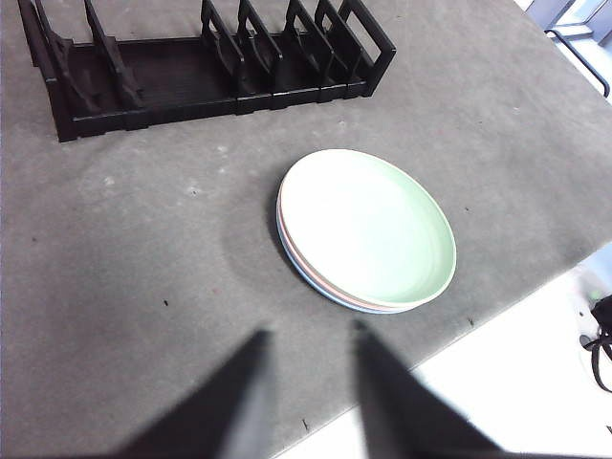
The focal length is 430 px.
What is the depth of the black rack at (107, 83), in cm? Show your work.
True span ≈ 40.1 cm
Edges: (40, 70), (384, 70)
Apparent span = 384 - 40 = 344 px
Depth = focal length * true span / apparent span = 430 * 40.1 / 344 = 50.1 cm
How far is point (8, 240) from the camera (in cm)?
36.5
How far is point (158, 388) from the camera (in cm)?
34.6
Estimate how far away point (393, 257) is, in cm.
48.2
